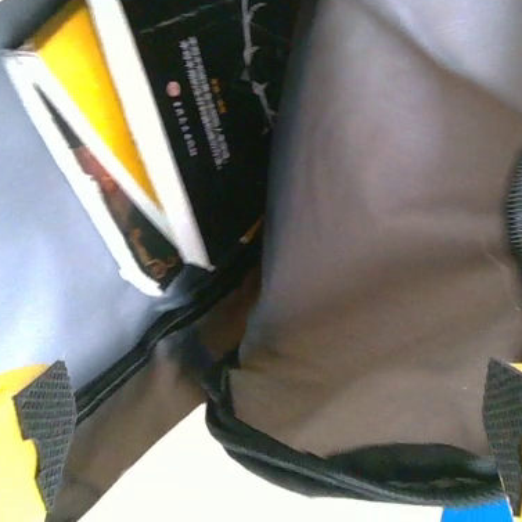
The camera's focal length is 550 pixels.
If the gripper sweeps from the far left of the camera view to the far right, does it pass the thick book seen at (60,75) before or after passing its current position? before
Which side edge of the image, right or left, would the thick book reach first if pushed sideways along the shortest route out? left
